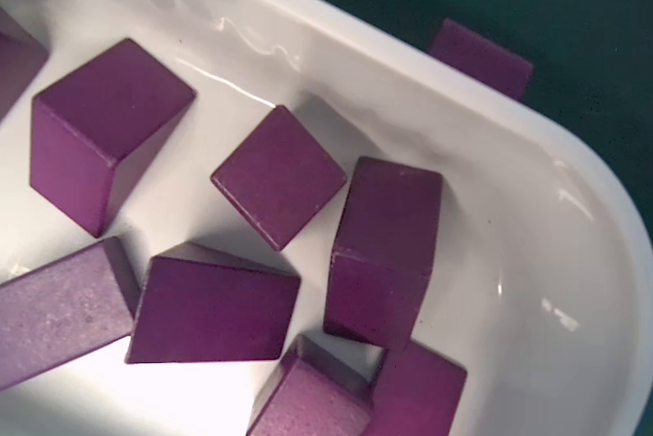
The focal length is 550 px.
If the photo were cut along a vertical line running between the stray purple brick at (61,311) and the oblong purple brick at (213,300), which piece would hold the stray purple brick at (61,311), the right or left one? -> left
Suppose something hits the oblong purple brick at (213,300) on the side next to the stray purple brick at (61,311). Does the oblong purple brick at (213,300) move right or left in the image? -> right
Is the pixel column number of the purple cube at (104,118) lower than that of the image's centre column? -> yes
